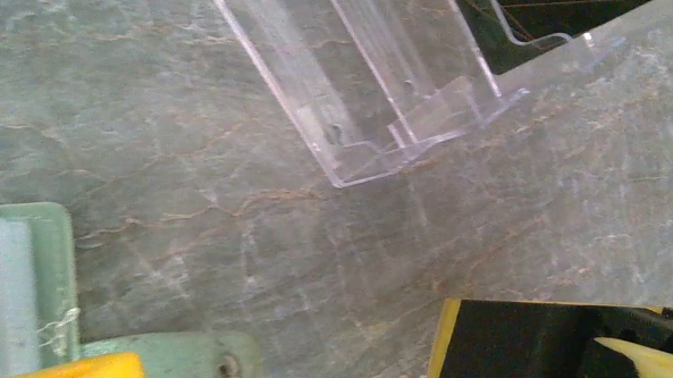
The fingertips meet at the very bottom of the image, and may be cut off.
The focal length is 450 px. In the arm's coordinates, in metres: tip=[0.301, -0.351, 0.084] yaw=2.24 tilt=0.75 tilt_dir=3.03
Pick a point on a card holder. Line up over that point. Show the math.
Card holder: at (42, 266)
Where the gripper would land: (249, 307)
Offset right in the image ≈ -0.060 m
Offset up in the image ≈ 0.018 m
Image right, in the arm's axes = (cos(yaw), sin(yaw)) = (cos(2.24), sin(2.24)) = (-0.620, 0.784)
Image up, in the arm's axes = (-sin(yaw), cos(yaw)) = (-0.784, -0.620)
Move = offset right × image right + offset up × image up = -0.060 × (-0.620, 0.784) + 0.018 × (-0.784, -0.620) = (0.023, -0.058) m
Goal = tip + move = (0.301, -0.351) + (0.023, -0.058) = (0.324, -0.409) m
Distance to move = √(0.023² + (-0.058)²) = 0.062 m
Lined up already (within 0.02 m)? 0.062 ≥ 0.02, so no
